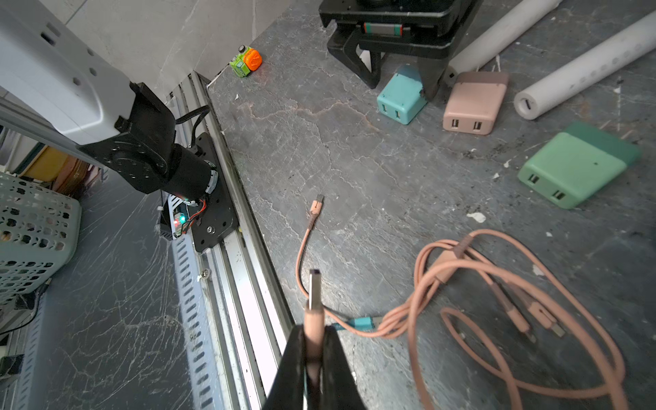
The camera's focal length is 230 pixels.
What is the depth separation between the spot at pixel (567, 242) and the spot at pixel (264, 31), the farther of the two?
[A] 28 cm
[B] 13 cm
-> [A]
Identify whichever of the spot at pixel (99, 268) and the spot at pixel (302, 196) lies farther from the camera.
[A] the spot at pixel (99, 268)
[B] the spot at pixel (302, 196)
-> [A]
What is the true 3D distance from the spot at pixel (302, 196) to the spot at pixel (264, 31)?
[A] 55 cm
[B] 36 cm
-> [B]
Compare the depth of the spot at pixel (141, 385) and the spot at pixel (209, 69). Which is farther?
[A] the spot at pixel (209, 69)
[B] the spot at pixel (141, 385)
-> [A]
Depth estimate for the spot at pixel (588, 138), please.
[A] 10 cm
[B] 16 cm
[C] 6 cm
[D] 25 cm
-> [B]
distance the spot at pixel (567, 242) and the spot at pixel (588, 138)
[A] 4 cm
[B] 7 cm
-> [B]
